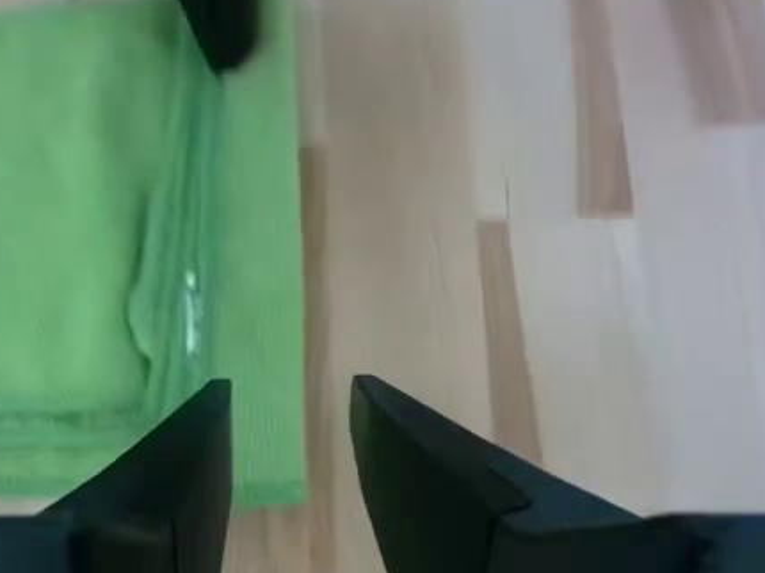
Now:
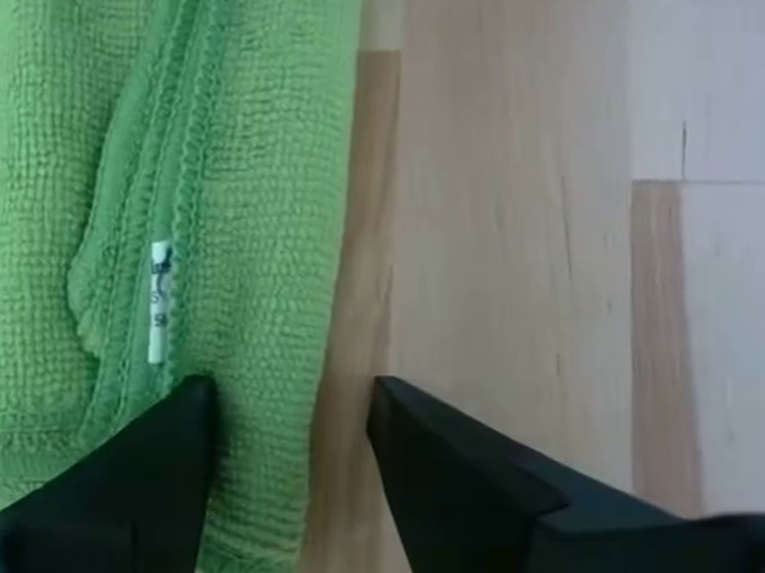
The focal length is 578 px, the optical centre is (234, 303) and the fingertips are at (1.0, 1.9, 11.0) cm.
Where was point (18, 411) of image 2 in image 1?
[98, 398]
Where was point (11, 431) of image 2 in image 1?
[94, 412]
